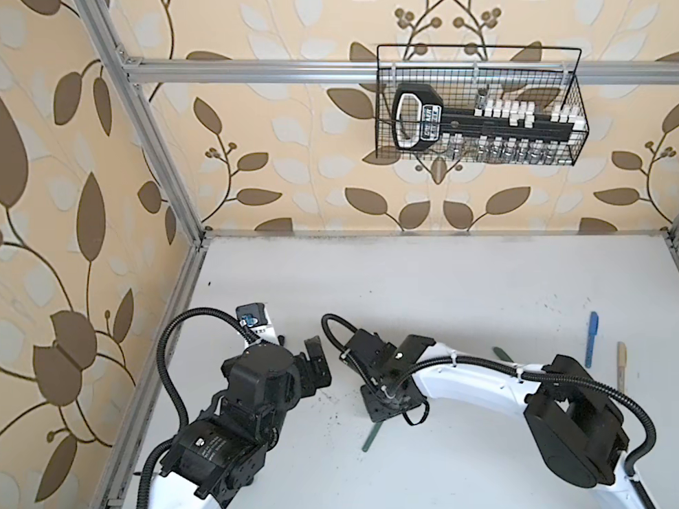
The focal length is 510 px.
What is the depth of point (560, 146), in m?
0.871
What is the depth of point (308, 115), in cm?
101.3
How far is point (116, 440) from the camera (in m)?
0.954
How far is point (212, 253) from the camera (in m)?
1.205
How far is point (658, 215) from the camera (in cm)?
121.7
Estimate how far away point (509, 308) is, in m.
1.085
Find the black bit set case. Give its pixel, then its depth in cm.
(490, 130), 84.6 cm
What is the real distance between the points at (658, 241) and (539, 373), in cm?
80.6
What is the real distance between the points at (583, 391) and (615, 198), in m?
0.748
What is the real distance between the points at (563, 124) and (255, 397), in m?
0.646
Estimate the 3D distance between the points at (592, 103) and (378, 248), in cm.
55.9
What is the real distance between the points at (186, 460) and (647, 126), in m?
1.023
